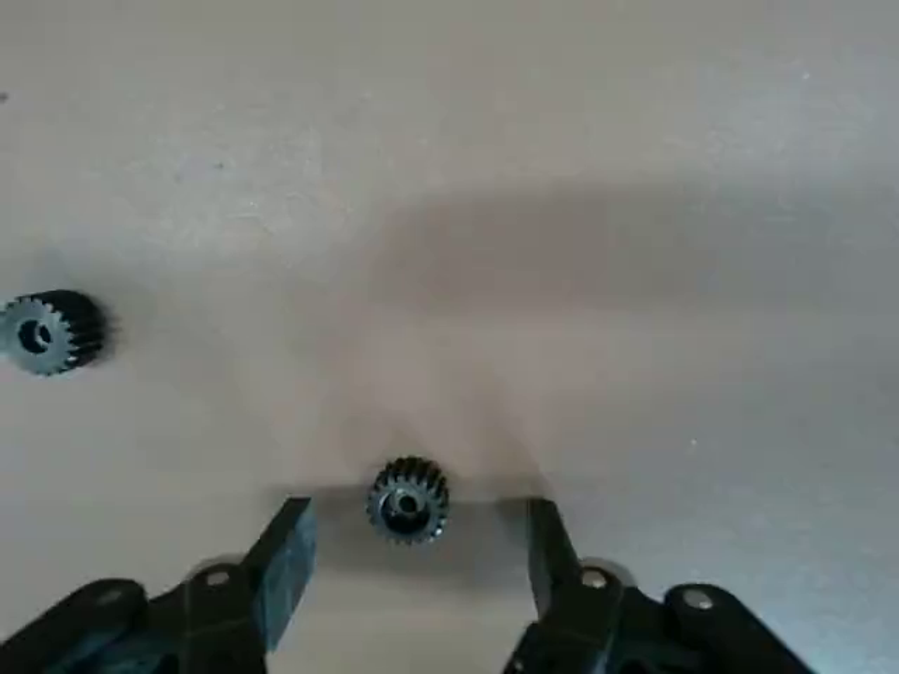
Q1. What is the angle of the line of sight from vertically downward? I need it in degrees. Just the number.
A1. 12

